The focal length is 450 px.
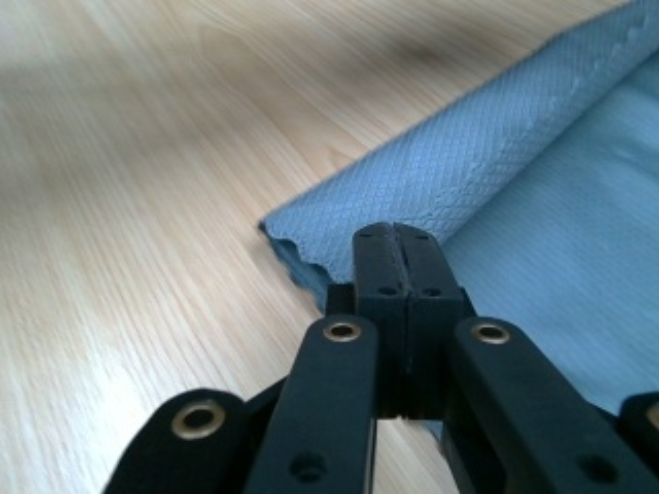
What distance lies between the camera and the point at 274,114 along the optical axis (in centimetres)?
20.2

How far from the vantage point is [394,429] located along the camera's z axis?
11.9 cm

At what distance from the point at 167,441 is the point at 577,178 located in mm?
174

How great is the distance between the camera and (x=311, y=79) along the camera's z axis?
21.7 cm

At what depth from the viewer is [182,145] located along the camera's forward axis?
192 millimetres

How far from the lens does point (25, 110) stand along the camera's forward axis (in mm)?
211

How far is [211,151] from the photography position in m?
0.189

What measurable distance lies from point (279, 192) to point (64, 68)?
0.476 feet

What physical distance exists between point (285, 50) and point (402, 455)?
20.1 cm

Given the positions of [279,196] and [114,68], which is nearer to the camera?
[279,196]

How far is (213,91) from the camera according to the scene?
0.703 ft

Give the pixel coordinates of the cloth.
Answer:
[495,155]

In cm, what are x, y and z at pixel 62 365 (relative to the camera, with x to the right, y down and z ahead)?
(-7.8, 3.5, 13.5)

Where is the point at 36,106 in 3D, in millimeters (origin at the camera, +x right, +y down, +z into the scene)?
(-135, -65, 213)

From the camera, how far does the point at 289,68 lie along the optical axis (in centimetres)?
22.3

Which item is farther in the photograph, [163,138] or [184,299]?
[163,138]

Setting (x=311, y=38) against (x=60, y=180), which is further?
(x=311, y=38)

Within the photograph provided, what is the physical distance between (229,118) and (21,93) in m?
0.105
